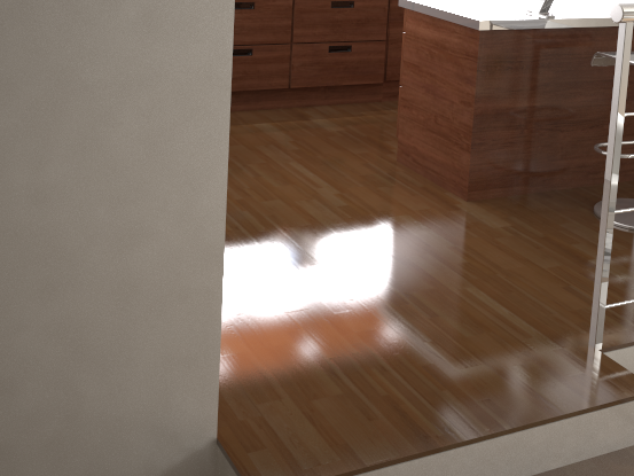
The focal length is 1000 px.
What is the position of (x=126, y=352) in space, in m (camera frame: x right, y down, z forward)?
(-0.43, 0.25, 2.45)

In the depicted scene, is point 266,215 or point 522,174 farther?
point 522,174

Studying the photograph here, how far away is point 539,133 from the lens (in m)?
4.41

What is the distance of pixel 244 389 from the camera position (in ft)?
9.34

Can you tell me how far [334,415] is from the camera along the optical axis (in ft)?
8.99

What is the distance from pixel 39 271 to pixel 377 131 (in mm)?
3278

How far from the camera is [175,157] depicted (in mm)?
2325

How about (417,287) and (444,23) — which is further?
(444,23)

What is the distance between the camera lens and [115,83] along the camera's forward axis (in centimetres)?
220

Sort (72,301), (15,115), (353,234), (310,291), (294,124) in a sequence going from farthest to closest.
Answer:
(294,124)
(353,234)
(310,291)
(72,301)
(15,115)

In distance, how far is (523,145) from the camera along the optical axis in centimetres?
439

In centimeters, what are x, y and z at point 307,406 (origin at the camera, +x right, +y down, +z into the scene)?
(-2, 42, 278)

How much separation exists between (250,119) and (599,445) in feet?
10.1

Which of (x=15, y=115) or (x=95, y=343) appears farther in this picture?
(x=95, y=343)

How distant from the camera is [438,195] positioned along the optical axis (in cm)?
441

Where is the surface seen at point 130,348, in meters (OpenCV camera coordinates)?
(-0.42, 0.24, 2.44)

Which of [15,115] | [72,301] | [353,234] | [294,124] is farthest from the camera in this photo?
[294,124]

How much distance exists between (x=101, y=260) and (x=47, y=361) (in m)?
0.24

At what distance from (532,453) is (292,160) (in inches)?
91.9

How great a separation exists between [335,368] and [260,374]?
0.21 metres

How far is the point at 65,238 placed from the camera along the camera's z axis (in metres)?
2.28

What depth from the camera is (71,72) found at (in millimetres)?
2152

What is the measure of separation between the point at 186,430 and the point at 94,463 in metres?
0.22
